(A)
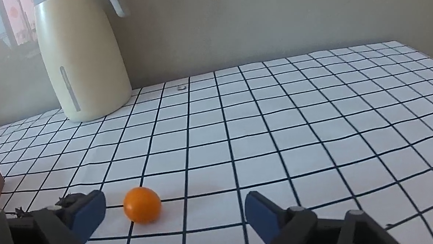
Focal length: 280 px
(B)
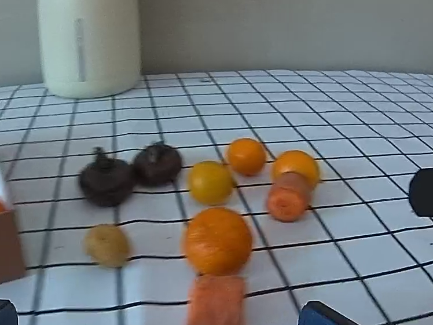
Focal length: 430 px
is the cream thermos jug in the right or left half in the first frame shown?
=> Left
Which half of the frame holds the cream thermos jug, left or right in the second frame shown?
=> Left
